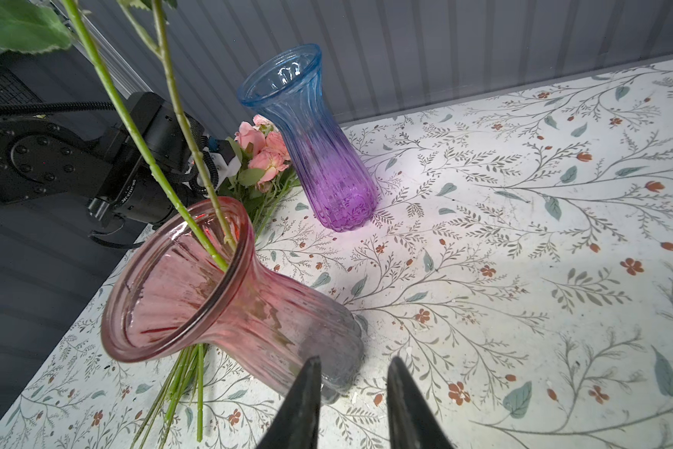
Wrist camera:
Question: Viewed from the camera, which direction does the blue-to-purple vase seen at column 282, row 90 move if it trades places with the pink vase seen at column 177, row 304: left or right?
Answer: left

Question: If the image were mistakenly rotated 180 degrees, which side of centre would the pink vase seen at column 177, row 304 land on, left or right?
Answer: right

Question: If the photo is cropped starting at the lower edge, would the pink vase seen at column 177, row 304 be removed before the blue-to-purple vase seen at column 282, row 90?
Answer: yes

